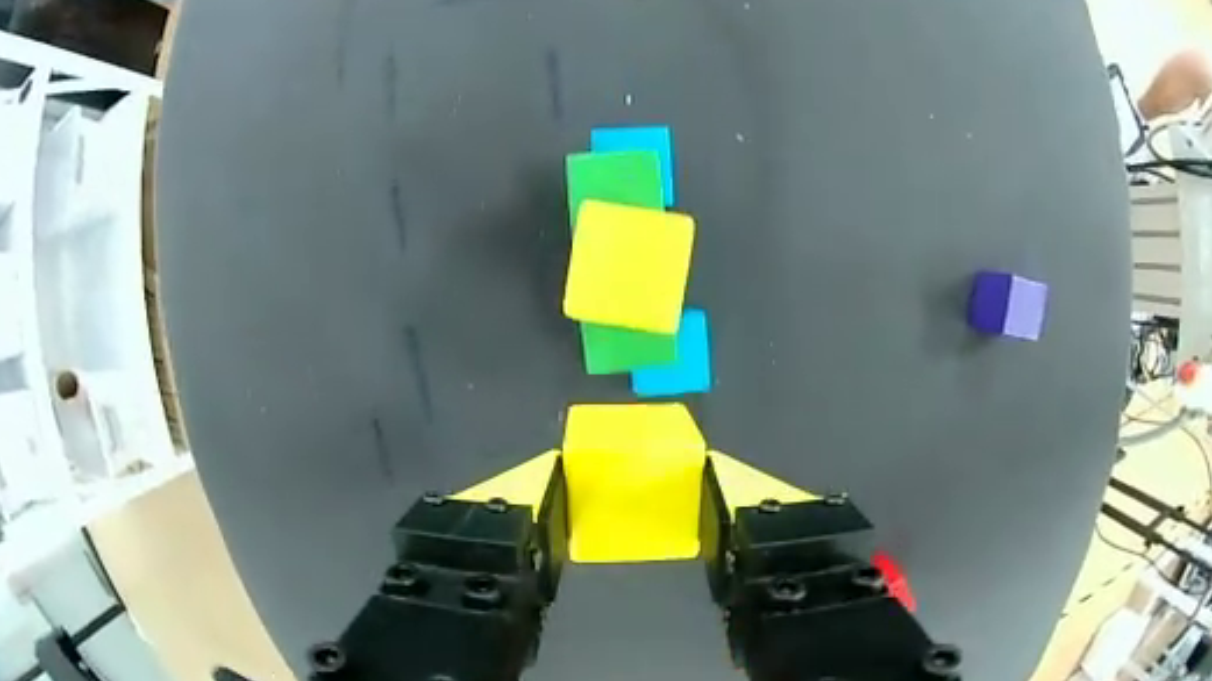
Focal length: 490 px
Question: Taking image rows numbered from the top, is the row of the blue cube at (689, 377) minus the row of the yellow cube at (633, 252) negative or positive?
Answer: positive

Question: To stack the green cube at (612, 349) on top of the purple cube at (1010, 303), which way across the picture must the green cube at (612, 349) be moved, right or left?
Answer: right

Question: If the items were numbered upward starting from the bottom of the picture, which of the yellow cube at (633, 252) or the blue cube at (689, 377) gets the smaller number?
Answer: the blue cube

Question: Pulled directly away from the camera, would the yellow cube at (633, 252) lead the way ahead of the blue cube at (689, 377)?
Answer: no

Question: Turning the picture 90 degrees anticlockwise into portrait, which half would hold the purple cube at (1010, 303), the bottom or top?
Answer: top

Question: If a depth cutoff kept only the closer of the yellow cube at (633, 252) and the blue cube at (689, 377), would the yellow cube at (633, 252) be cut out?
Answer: no

